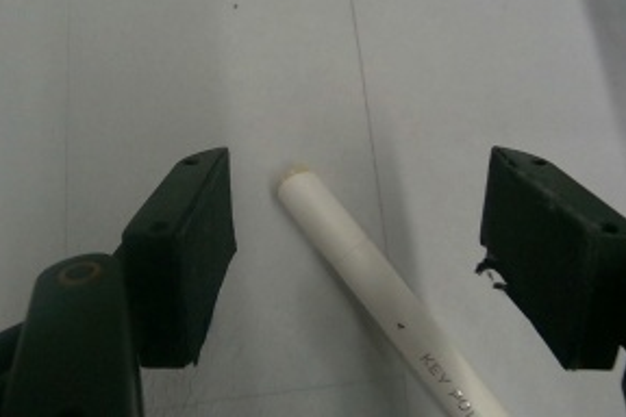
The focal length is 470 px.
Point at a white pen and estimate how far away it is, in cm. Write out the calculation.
Location: (368, 272)
Opposite edges: (370, 316), (407, 286)
Apparent span = √((407 − 370)² + (316 − 286)²) = 48 px
Real span ≈ 1.3 cm
Distance = focal length × real span / apparent span = 470 × 1.3 / 48 = 12.7 cm
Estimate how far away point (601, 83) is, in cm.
15.9
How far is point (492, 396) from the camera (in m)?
0.126
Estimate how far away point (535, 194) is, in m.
0.082
